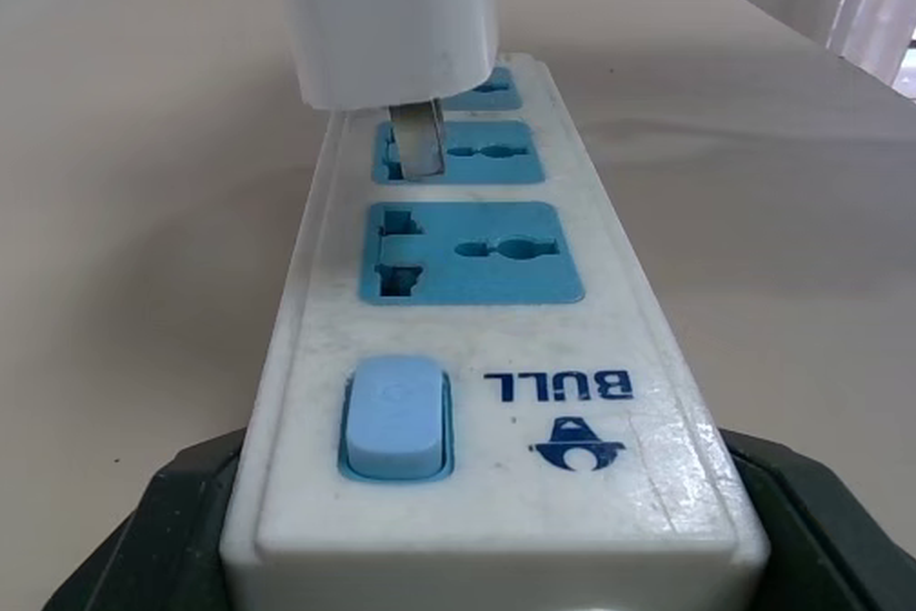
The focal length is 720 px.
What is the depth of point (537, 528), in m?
0.069
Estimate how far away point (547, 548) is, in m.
0.068
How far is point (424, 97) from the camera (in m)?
0.081
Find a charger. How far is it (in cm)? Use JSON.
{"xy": [384, 30], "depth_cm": 7.3}
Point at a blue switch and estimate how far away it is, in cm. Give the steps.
Location: (395, 417)
Edge pixels: (342, 419), (451, 419)
Span in pixels = 451 - 342 = 109 px
True span ≈ 1.2 cm
Depth = focal length · true span / span in pixels = 720 · 1.2 / 109 = 7.9 cm
